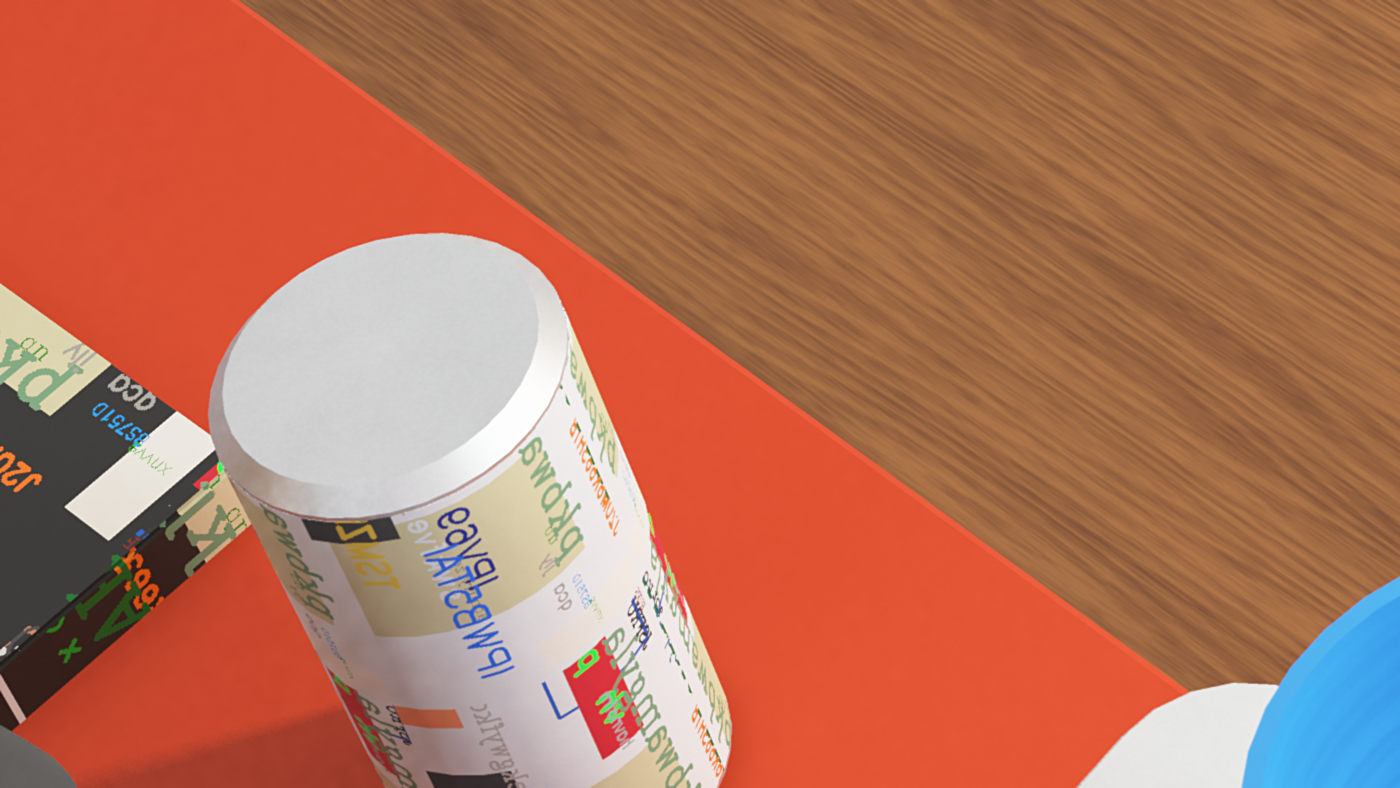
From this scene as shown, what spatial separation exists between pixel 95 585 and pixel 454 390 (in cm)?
16.7

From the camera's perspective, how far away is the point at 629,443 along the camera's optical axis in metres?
1.026

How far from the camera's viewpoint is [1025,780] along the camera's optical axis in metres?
0.944

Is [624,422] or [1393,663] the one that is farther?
[624,422]

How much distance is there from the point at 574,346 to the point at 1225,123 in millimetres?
1047

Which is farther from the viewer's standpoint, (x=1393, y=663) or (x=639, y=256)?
(x=639, y=256)

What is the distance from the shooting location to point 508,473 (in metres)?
0.871

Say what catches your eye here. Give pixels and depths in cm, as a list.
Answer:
- can (464, 526): 87.3 cm

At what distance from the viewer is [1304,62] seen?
6.288 feet

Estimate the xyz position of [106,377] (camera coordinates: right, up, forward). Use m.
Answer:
(-0.124, 0.003, 1.055)

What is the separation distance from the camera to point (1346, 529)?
5.779 feet

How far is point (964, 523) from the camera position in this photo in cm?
180.9

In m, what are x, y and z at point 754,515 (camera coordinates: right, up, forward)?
(0.011, -0.024, 1.005)

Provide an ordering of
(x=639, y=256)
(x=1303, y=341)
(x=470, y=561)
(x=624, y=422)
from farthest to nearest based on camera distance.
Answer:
(x=639, y=256) > (x=1303, y=341) > (x=624, y=422) > (x=470, y=561)

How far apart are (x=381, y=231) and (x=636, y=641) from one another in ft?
0.641

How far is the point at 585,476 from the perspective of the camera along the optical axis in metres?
0.890

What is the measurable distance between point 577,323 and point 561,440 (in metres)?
0.175

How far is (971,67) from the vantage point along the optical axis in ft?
6.435
